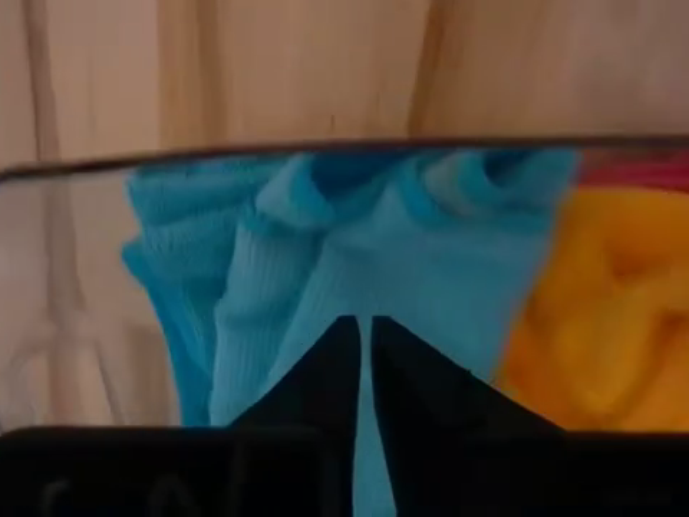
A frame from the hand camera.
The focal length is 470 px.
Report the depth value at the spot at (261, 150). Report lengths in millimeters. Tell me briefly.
Seen from the camera, the spot at (261, 150) lies at a depth of 174 mm.
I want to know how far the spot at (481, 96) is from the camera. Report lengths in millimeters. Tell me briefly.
From where the picture was taken, the spot at (481, 96) is about 159 mm away.
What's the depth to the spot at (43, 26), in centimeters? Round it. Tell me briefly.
In this image, the depth of the spot at (43, 26) is roughly 17 cm.
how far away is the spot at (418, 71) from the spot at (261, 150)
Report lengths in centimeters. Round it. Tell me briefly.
Measured point to point, the spot at (261, 150) and the spot at (418, 71) are 6 cm apart.
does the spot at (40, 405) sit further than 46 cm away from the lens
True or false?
false
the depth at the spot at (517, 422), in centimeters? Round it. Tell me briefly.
The spot at (517, 422) is at a depth of 6 cm.
